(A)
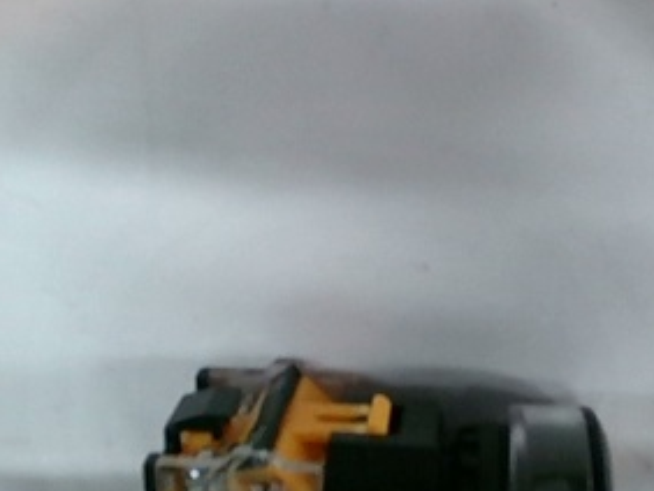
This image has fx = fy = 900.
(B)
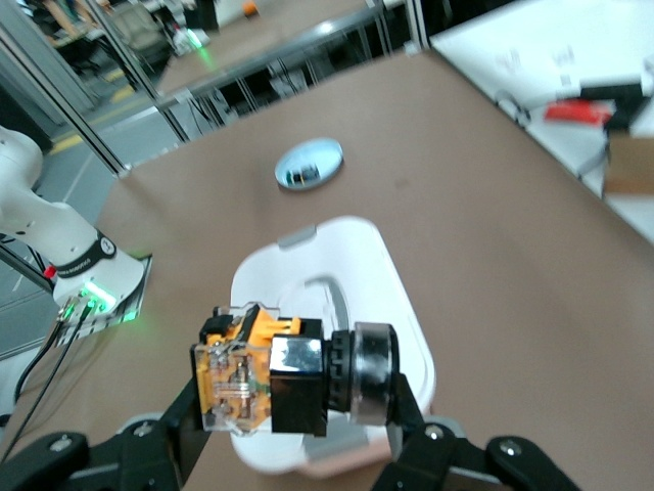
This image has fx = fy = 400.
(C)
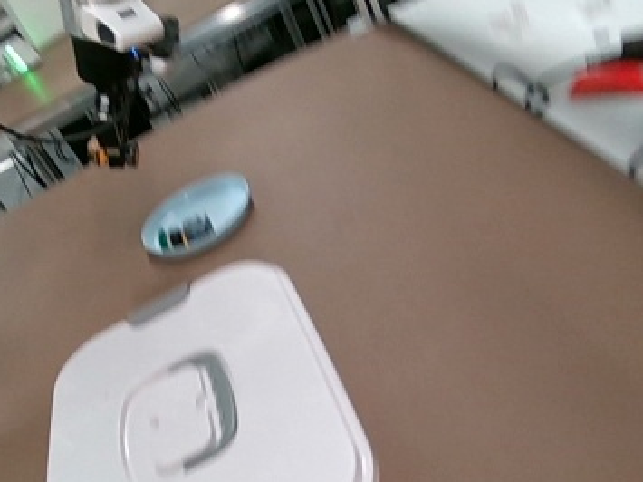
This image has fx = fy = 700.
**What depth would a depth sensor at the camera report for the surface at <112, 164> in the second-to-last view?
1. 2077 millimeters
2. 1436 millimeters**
2

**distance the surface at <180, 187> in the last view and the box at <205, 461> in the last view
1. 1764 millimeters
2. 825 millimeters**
2

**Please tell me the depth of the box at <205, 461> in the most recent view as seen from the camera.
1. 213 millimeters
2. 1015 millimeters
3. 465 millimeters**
3

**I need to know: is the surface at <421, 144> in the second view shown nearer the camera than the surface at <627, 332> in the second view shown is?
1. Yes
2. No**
2

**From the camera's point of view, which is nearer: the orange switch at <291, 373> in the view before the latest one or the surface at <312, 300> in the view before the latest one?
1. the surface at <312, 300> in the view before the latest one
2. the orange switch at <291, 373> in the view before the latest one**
2

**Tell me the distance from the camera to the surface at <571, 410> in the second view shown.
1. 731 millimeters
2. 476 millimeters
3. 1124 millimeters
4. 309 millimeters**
2

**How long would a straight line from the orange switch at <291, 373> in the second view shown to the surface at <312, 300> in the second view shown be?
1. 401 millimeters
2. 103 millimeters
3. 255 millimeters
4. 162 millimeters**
1

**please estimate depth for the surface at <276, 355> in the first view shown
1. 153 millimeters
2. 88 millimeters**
1

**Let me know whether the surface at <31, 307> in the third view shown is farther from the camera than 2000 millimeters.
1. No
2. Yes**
1

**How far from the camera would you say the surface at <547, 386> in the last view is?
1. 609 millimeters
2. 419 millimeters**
1

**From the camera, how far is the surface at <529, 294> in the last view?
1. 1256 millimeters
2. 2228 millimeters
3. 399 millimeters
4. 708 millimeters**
4

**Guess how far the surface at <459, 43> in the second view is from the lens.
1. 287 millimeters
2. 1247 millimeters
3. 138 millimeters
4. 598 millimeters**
2

